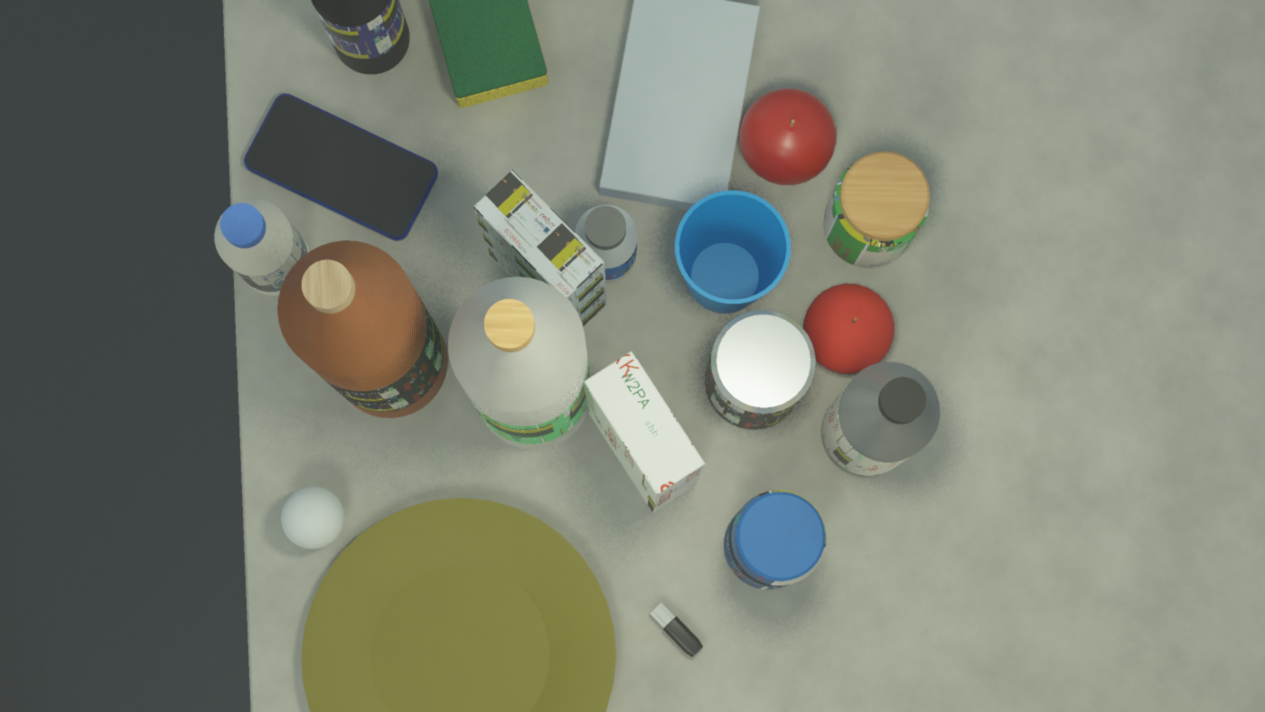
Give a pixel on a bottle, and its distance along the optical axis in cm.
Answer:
[258,244], 133.5 cm

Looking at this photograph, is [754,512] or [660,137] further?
[660,137]

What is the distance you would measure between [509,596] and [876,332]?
0.34 m

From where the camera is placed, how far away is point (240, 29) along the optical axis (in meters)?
1.48

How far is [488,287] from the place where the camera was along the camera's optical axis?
119.9 cm

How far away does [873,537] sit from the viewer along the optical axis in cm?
141.7

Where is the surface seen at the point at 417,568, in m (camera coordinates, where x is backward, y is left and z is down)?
(-1.406, 0.161, 0.159)

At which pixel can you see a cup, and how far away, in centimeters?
[732,249], 144.6 centimeters

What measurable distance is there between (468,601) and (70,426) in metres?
1.04

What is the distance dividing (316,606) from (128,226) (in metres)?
1.05

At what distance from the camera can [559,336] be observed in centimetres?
117.4

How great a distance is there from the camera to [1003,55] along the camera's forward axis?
147.4cm

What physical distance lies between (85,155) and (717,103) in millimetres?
1155

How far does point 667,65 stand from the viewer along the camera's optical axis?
1.44 m

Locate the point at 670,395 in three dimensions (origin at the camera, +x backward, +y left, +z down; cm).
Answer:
(-143.2, -2.9, 3.0)

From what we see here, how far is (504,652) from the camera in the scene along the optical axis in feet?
4.59

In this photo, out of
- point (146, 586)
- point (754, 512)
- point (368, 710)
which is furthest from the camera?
point (146, 586)

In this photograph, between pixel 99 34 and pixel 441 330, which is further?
pixel 99 34

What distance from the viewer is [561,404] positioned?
4.047ft
